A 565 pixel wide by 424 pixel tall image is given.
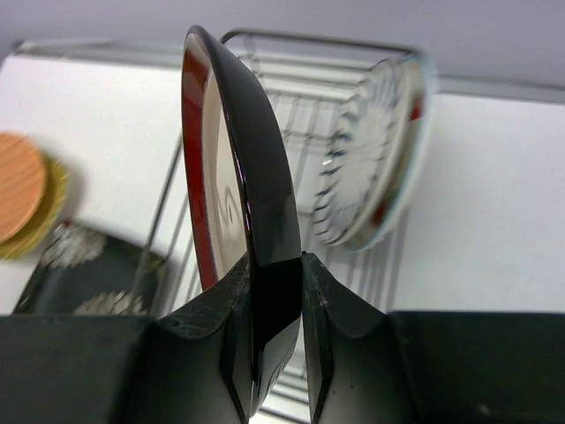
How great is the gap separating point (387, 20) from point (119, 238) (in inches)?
18.07

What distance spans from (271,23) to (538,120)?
0.386 meters

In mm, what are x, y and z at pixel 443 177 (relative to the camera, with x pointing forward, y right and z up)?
(456, 217, 44)

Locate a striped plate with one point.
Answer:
(371, 168)

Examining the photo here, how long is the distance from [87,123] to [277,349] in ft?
1.891

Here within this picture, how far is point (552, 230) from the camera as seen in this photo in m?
0.418

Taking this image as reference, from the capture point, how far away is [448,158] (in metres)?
0.463

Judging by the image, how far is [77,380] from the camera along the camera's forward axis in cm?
3.0

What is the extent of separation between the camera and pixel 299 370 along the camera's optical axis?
16.27 inches

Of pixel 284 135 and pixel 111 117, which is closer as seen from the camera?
pixel 284 135

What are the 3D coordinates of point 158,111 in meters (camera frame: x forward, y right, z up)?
(0.551, -0.192, 0.157)

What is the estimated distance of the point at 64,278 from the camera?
48.5 cm

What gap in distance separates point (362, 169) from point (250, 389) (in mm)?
298

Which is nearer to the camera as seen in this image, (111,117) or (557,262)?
(557,262)

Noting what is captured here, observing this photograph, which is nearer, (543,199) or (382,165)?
(382,165)

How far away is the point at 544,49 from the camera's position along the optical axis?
0.432 metres

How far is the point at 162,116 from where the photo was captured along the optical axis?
54.7 cm

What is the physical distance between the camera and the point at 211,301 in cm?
9.0
